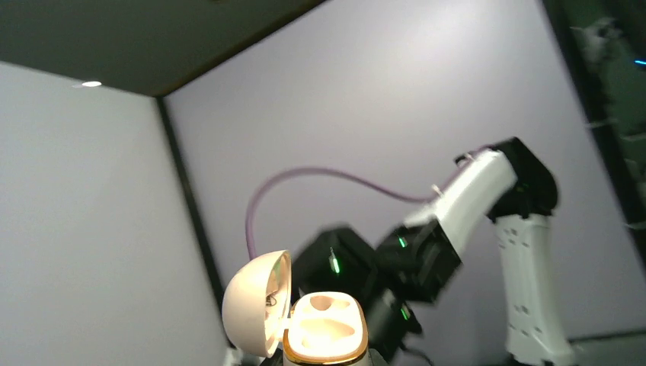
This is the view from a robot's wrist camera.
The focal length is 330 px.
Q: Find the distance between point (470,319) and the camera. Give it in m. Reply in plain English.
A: The distance between the lens and point (470,319) is 0.742 m.
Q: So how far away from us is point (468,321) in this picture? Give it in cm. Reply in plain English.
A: Point (468,321) sits 74.3 cm from the camera.
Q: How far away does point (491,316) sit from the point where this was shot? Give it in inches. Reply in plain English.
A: Point (491,316) lies at roughly 28.6 in from the camera.
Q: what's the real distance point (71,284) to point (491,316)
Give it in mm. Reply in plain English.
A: The distance separating point (71,284) and point (491,316) is roughly 868 mm.
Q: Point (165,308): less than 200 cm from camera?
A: Yes
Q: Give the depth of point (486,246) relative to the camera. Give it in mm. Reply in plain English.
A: Measured from the camera, point (486,246) is 723 mm away.
